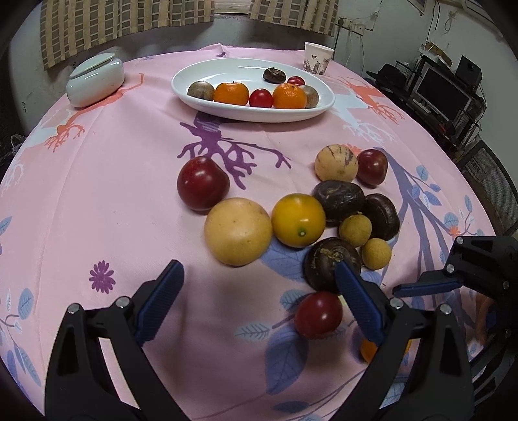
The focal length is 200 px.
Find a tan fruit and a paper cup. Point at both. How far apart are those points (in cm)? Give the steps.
Tan fruit: pixel (238, 231), depth: about 11.8 cm
Paper cup: pixel (317, 57), depth: about 34.8 cm
Gap across the image: about 38.1 cm
Depth gap = 34.8 - 11.8 = 23.0 cm
Distance = sqrt(gap across the image^2 + depth gap^2) = sqrt(38.1^2 + 23.0^2) = 44.5 cm
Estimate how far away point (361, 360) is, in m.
0.095
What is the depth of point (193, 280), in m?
0.123
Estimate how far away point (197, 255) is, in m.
0.134
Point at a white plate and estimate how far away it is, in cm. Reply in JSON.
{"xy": [218, 70], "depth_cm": 30.9}
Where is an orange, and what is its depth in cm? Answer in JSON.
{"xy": [234, 92], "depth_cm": 21.2}
